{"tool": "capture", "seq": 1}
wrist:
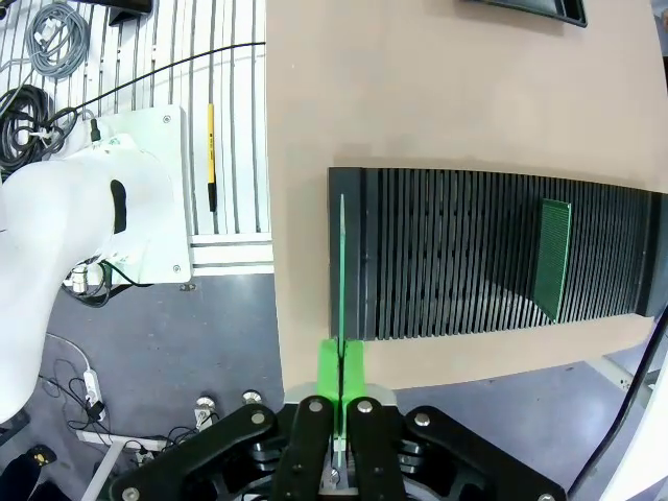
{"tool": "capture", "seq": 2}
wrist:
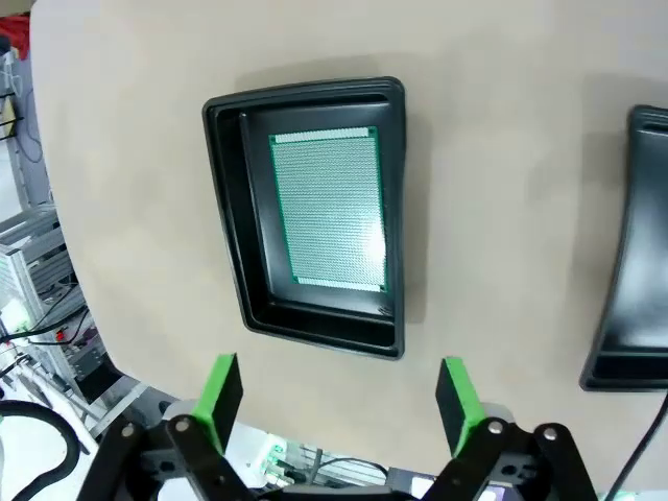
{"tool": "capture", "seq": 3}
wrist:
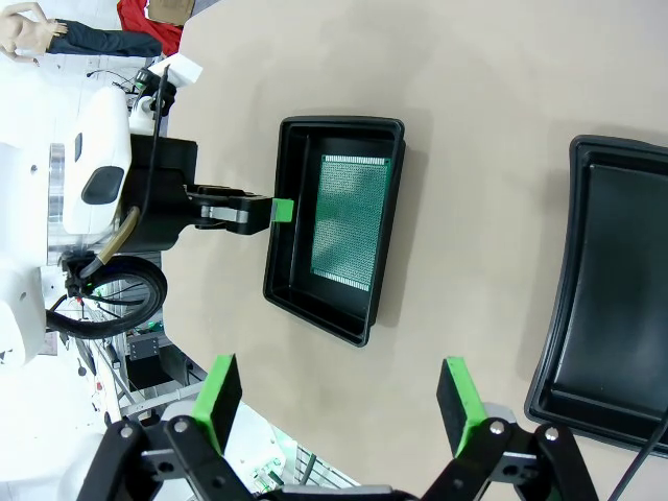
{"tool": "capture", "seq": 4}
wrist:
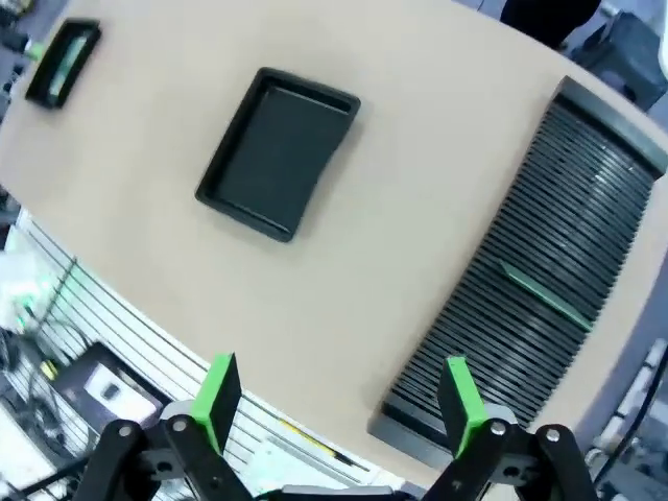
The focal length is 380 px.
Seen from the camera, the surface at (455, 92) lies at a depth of 41.8 cm.
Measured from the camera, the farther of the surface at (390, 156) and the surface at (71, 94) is the surface at (71, 94).
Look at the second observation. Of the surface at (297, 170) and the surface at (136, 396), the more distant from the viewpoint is the surface at (136, 396).
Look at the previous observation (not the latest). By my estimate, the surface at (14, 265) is 17.0 cm from the camera.
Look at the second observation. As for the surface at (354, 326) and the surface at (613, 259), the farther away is the surface at (354, 326).
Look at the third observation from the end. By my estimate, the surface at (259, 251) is 30.0 cm from the camera.
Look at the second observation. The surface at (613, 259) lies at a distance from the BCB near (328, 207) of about 20.2 cm.
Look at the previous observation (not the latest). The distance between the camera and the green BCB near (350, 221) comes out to 34.4 cm.
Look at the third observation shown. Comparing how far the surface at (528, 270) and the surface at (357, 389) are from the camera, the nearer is the surface at (528, 270).
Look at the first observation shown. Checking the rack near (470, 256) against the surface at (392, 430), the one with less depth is the surface at (392, 430).
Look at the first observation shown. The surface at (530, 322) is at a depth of 40.4 cm.
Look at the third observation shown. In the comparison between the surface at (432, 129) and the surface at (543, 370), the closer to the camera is the surface at (543, 370).
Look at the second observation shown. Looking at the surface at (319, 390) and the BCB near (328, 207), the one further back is the surface at (319, 390).
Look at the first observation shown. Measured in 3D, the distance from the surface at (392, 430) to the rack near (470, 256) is 31.1 cm.
